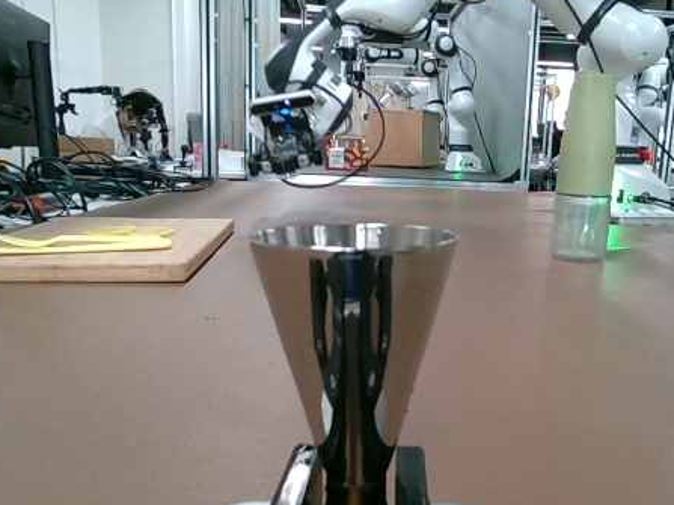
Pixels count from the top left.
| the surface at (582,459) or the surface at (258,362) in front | the surface at (582,459) |
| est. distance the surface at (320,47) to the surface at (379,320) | 99 cm |
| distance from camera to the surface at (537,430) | 28 cm |
